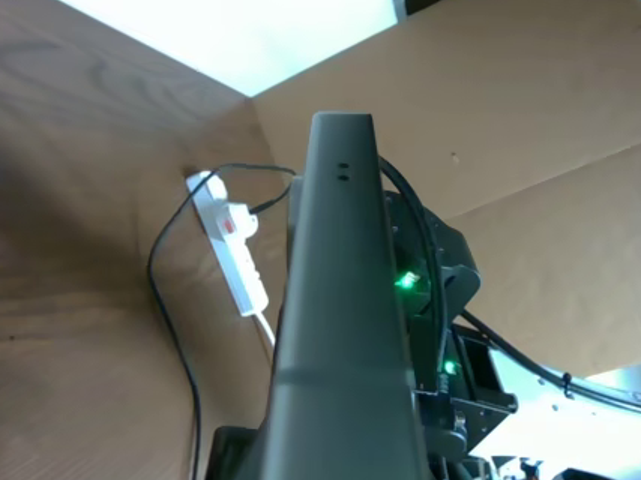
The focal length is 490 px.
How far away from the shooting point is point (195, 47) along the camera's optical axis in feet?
2.616

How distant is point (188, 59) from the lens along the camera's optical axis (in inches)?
32.39

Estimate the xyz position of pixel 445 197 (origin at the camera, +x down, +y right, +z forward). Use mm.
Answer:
(-88, 257, 995)

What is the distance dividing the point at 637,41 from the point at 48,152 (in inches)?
38.73

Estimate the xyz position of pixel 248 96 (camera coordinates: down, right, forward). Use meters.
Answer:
(-0.317, -0.158, 1.096)

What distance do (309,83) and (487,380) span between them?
2.912 feet

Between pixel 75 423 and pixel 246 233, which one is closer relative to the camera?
pixel 75 423

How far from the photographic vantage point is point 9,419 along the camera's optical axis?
326 millimetres

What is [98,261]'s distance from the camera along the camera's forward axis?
45.9 cm

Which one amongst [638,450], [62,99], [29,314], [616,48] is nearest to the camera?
[638,450]

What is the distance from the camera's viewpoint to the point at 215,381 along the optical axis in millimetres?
559

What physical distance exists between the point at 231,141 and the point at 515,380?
0.721 metres

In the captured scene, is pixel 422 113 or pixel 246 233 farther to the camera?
pixel 422 113

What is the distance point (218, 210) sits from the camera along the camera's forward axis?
2.173 ft

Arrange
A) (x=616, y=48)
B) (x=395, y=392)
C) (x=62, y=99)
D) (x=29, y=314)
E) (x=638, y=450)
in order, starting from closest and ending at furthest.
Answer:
(x=395, y=392) → (x=638, y=450) → (x=29, y=314) → (x=62, y=99) → (x=616, y=48)

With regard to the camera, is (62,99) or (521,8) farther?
(521,8)

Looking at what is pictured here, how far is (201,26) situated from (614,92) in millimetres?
752

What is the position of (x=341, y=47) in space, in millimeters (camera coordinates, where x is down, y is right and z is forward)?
(-405, 46, 1030)

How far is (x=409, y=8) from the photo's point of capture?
3.250ft

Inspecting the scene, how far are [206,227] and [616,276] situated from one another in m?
0.783

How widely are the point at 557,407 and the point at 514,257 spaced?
2.365ft

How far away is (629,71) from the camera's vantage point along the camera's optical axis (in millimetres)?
886

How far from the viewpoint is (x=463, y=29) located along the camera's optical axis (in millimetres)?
961
